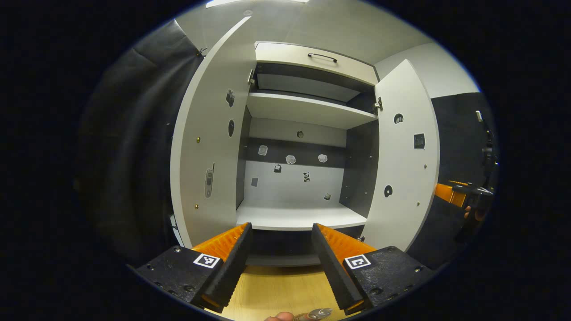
Question: How far from the camera would you say the surface at column 281, row 180 is? [cm]
Answer: I'd estimate 66.4 cm.

Question: How far from the camera would you say the surface at column 184, row 224 is? [cm]
Answer: I'd estimate 11.6 cm.

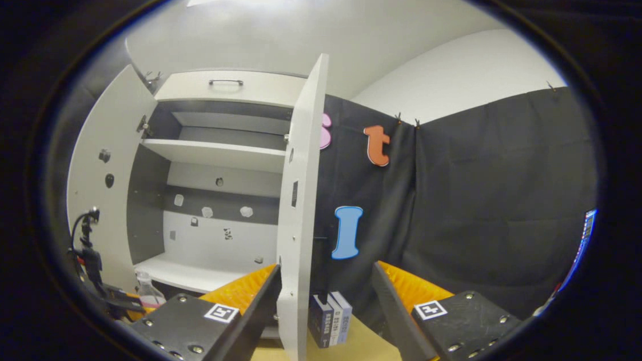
Question: How far from the camera would you say the surface at column 268, row 123 is? [cm]
Answer: I'd estimate 61.3 cm.

Question: How far from the camera would you say the surface at column 330, row 152 is? [cm]
Answer: I'd estimate 90.8 cm.

